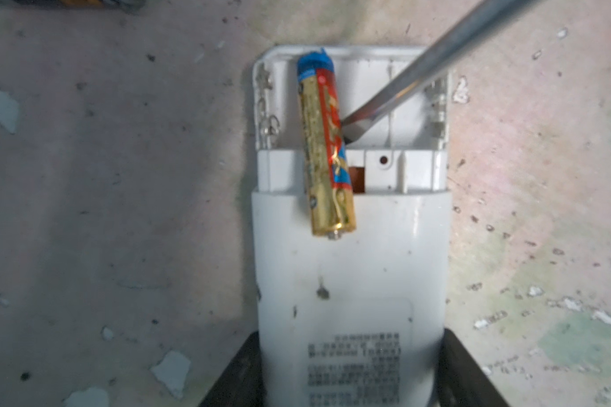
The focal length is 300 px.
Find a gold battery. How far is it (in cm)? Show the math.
Pixel: (327, 147)
Opposite edges: (309, 53), (336, 237)
Size in the image = sqrt((336 - 309)**2 + (237 - 53)**2) = 186 px
Real size ~ 4.2 cm
Distance = focal length * real size / size in the image = 300 * 4.2 / 186 = 6.8 cm
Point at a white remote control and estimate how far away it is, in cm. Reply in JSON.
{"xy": [349, 271], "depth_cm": 7.6}
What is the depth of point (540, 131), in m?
0.089
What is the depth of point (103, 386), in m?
0.105
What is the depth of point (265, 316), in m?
0.079
